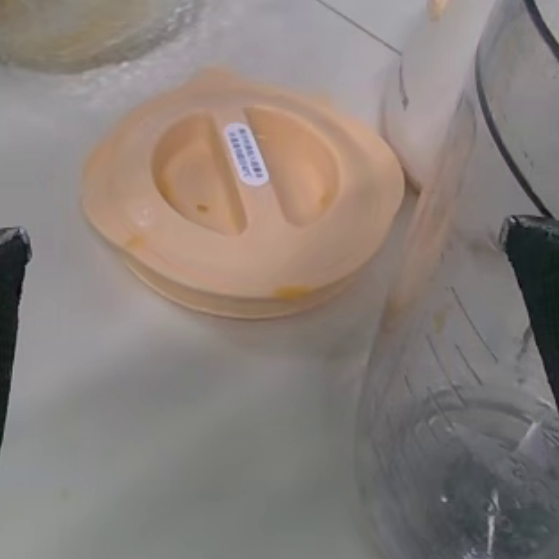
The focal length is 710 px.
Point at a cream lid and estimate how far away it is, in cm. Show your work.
Location: (239, 194)
Endpoints: (111, 133), (366, 261)
Size in pixels = sqrt((366 - 111)^2 + (261 - 133)^2) = 285 px
True size ≈ 12.7 cm
Distance = focal length * true size / size in pixels = 710 * 12.7 / 285 = 31.6 cm
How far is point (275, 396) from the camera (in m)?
0.25
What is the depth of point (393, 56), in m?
0.41
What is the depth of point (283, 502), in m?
0.23
